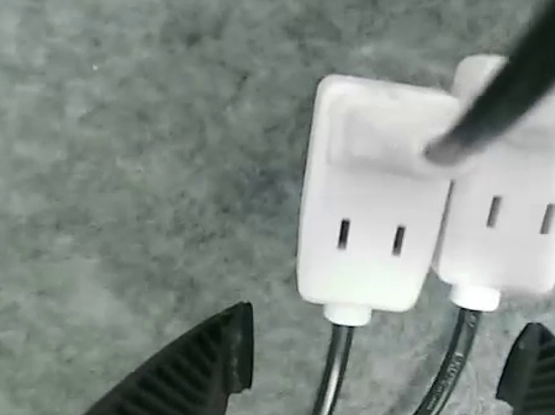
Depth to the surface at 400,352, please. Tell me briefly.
The surface at 400,352 sits about 5.9 in away.
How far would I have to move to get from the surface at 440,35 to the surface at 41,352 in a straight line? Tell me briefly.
Approximately 5.0 in.
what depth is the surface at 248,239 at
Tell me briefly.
Its depth is about 5.5 in.
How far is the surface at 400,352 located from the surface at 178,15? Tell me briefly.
Looks like 4.0 in.
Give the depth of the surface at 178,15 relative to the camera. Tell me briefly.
Close to 4.9 in.
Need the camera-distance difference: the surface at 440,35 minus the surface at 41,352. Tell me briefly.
-0.9 in, approximately.
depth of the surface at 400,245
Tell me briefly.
Depth: 4.6 in.
